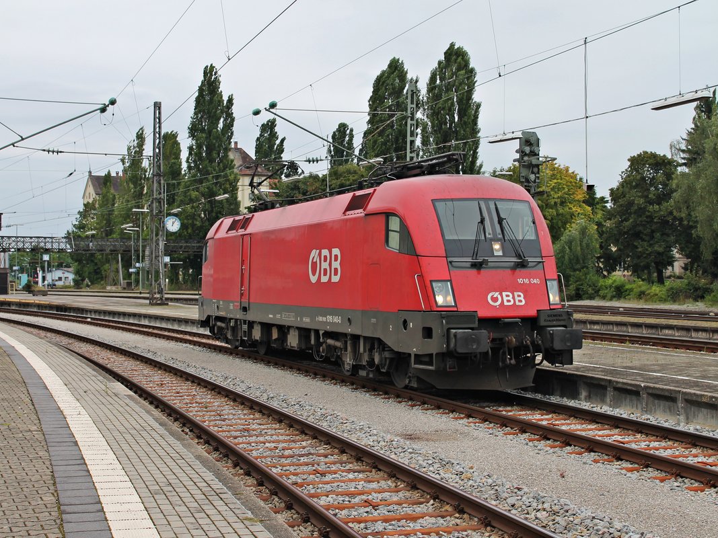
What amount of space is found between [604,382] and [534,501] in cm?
604

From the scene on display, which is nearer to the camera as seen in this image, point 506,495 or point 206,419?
point 506,495

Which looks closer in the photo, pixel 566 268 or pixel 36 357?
pixel 36 357

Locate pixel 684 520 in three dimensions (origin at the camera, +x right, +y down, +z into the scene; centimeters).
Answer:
(265, 205, 671)

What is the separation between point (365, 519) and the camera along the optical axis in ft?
22.2

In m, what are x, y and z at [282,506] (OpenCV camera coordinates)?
(-0.69, 2.13, 7.36)

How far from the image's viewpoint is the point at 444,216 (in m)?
13.1

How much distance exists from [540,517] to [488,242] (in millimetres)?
6811

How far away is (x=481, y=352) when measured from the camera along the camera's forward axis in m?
12.3

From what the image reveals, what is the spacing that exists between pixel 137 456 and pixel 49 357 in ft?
41.5

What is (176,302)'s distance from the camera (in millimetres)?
54463

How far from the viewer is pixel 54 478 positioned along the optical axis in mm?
7267

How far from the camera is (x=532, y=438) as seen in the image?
10.1 metres

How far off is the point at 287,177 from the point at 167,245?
155 feet

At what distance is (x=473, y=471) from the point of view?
27.4ft

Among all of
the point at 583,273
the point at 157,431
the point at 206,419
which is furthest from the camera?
the point at 583,273

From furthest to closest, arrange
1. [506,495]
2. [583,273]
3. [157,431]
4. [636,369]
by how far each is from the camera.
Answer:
[583,273] > [636,369] > [157,431] > [506,495]

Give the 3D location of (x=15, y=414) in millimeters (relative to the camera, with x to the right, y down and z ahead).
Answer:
(-4551, 1928, 10825)

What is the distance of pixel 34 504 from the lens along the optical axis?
6379mm

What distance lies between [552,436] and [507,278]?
3.47 meters

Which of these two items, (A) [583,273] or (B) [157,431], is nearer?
(B) [157,431]

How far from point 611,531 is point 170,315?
107 feet

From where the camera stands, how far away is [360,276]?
1439 cm
